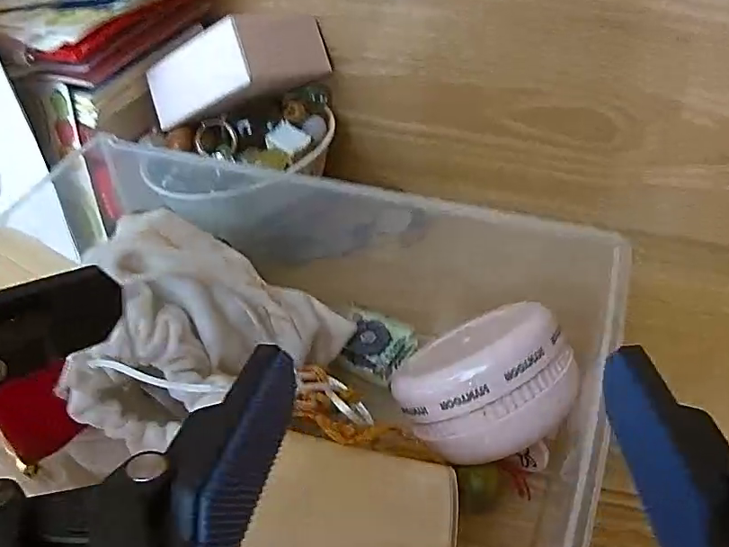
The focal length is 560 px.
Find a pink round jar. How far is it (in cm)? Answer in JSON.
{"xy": [487, 385], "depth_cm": 15.7}
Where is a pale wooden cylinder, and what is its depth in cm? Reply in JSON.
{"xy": [348, 538], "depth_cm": 12.1}
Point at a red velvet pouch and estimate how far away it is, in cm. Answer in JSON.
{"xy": [29, 412], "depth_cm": 14.2}
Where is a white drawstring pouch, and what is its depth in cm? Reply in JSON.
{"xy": [186, 304], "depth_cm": 16.3}
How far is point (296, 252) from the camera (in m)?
0.24
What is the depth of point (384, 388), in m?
0.22
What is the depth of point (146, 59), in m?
0.26
